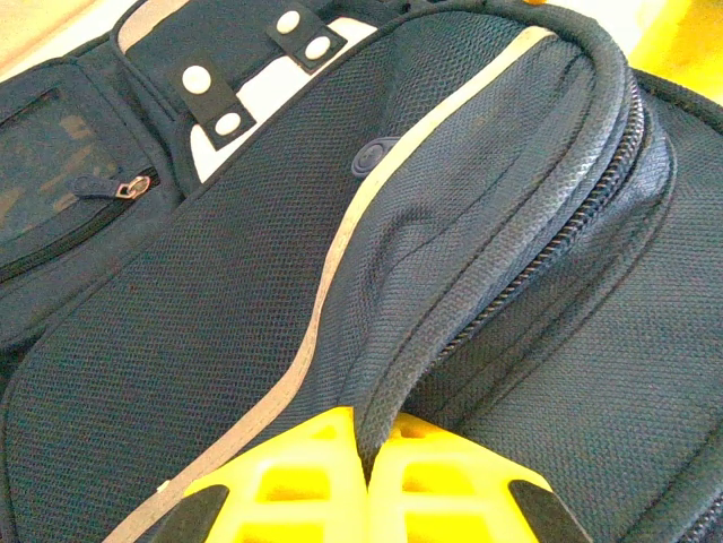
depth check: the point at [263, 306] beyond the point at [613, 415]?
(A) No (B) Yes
B

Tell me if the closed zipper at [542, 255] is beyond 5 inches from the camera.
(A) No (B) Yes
A

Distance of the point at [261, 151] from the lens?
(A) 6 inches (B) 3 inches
A

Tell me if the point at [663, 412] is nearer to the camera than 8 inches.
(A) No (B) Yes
B

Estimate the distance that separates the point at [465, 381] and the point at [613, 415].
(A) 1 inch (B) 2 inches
A

